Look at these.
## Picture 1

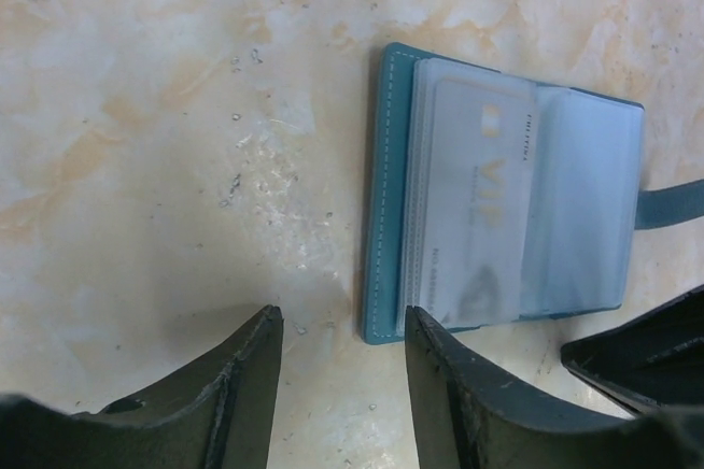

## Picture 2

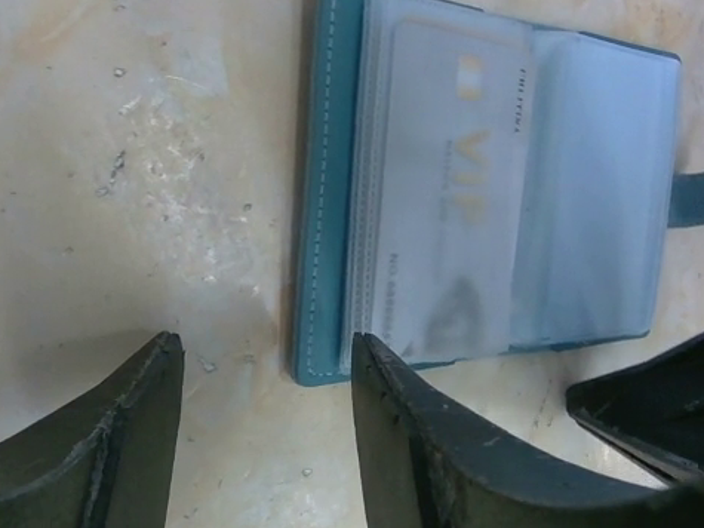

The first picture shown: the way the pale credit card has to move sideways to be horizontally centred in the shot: left.
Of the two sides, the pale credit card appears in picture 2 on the right.
